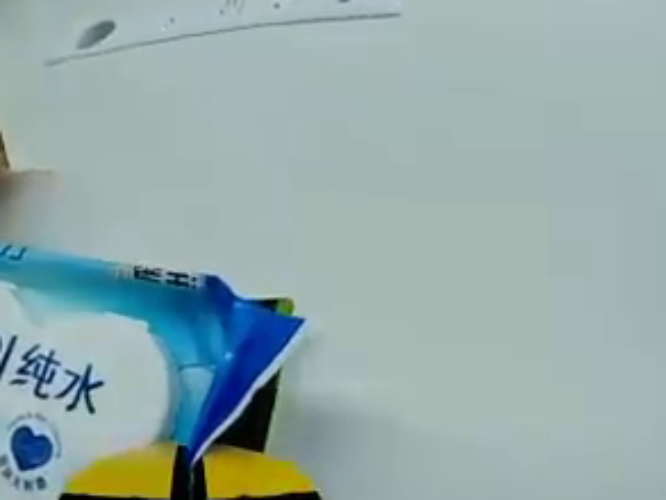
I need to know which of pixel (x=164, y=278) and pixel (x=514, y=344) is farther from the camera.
pixel (x=514, y=344)
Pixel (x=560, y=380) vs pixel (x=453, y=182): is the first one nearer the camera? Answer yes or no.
yes
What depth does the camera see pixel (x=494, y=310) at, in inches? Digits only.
6.6
